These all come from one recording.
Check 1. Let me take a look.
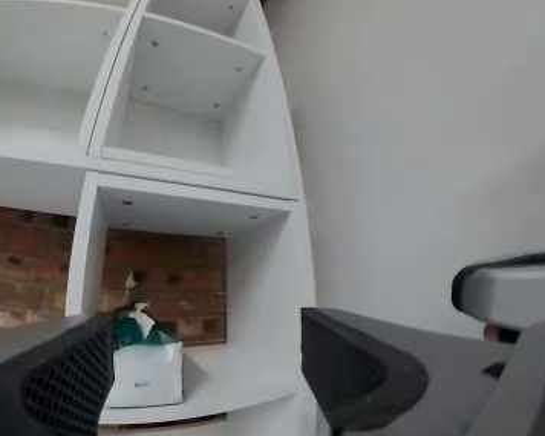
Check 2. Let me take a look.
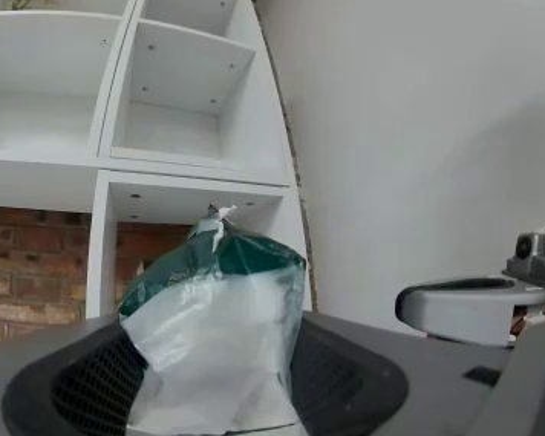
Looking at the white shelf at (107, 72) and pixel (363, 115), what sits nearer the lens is the white shelf at (107, 72).
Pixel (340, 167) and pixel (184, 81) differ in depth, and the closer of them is pixel (184, 81).
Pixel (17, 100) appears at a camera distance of 0.313 m.
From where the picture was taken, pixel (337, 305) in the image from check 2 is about 0.725 m away.
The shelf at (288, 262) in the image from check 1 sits 0.347 m from the camera.
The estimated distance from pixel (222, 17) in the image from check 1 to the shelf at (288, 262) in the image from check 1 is 0.731 m.
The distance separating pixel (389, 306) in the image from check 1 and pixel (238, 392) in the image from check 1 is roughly 0.459 m.
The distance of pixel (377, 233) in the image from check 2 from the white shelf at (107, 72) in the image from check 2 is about 0.702 m.
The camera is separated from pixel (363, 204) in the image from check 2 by 0.666 m.
